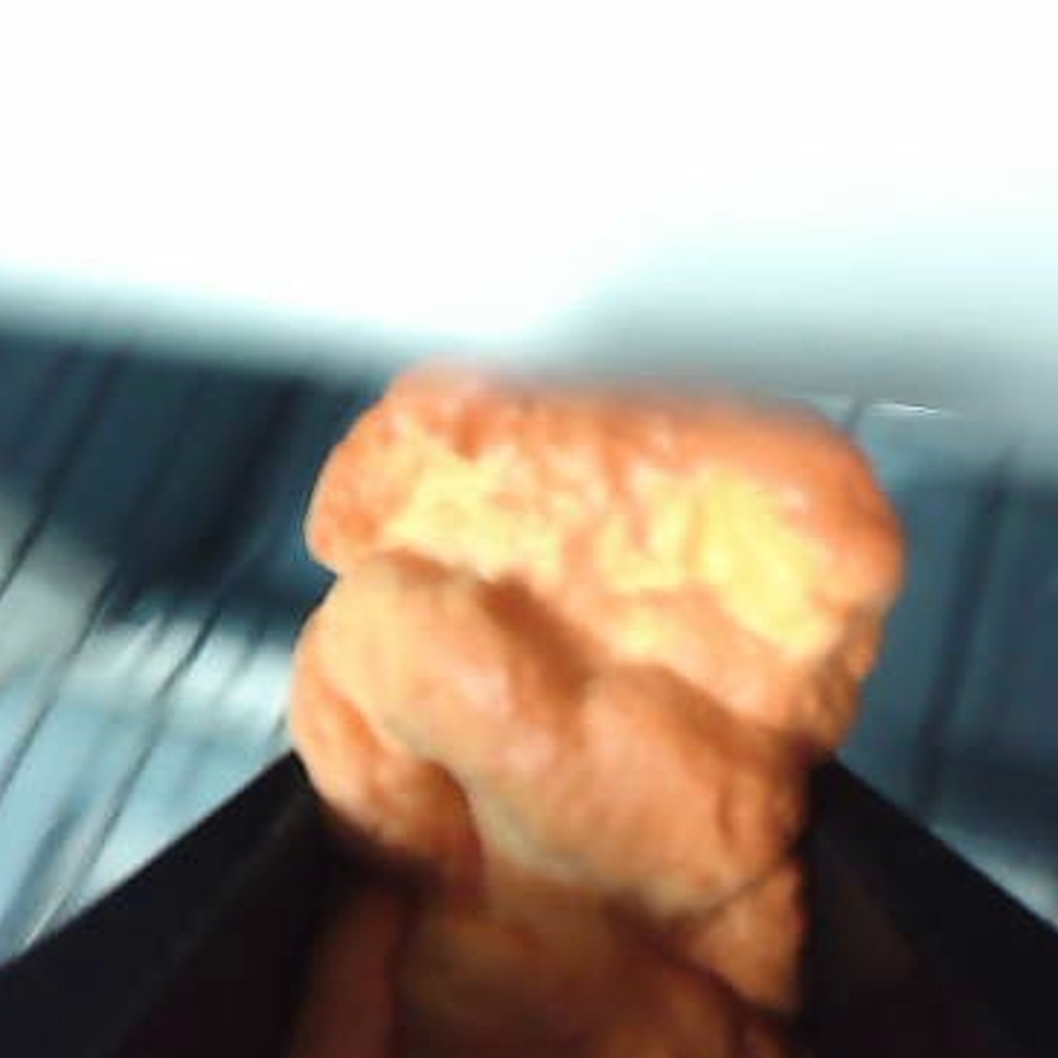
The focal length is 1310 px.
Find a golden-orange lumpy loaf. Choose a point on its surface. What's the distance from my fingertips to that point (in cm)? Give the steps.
Where the fingertips would meet: pixel (556, 778), depth ~ 12.3 cm
Golden-orange lumpy loaf: pixel (585, 655), depth ~ 9.8 cm
Ahead = object depth - fingertip depth = 9.8 - 12.3 = -2.5 cm
Right of the fingertips ~ 0.2 cm
Down from the fingertips ~ -1.5 cm
Straight-line distance = sqrt(ahead**2 + right**2 + down**2) = sqrt((-2.5)**2 + 0.2**2 + (-1.5)**2) = 2.9 cm
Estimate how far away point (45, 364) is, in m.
0.240
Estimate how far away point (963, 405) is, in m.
0.153
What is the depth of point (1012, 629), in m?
0.234
